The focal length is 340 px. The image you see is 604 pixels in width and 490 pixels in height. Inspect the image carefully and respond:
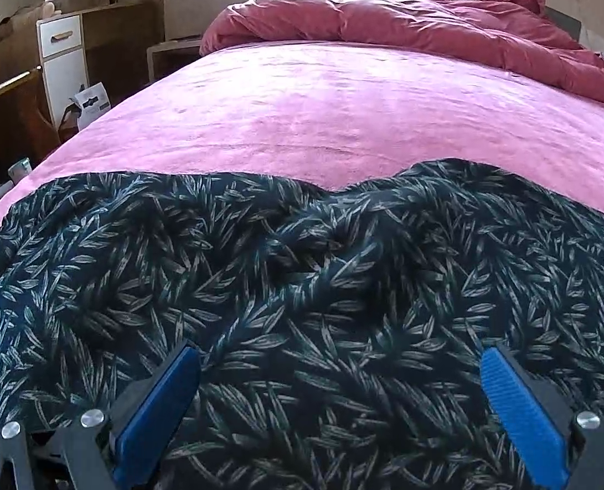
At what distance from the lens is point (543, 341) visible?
0.112m

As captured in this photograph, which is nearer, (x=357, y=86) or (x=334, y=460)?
(x=334, y=460)

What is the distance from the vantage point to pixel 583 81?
81.5 cm

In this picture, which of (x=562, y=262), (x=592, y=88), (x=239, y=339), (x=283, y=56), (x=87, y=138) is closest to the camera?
(x=239, y=339)

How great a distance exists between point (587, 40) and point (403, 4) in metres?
1.642

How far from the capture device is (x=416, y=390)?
0.324 ft

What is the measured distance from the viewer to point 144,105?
388mm

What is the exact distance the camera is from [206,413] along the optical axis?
9.0 cm

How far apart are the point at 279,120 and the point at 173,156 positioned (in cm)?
10.4

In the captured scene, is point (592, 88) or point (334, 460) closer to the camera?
point (334, 460)

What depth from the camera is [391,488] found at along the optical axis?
7.4 cm

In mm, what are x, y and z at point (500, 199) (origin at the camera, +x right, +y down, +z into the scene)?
(114, -27, 172)

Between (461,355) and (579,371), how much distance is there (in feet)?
0.185

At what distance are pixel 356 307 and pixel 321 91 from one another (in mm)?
322

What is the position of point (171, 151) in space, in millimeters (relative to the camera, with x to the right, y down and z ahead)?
(-107, -75, 255)

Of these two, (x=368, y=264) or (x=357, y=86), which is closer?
(x=368, y=264)

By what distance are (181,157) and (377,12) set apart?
91.1 centimetres

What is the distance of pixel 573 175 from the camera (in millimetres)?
242

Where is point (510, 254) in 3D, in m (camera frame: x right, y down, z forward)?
(0.105, 0.004, 0.149)

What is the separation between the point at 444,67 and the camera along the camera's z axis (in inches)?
23.73

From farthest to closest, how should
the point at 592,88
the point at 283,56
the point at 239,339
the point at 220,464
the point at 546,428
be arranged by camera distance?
the point at 592,88 > the point at 283,56 > the point at 239,339 > the point at 220,464 > the point at 546,428

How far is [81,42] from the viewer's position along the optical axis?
1006 millimetres
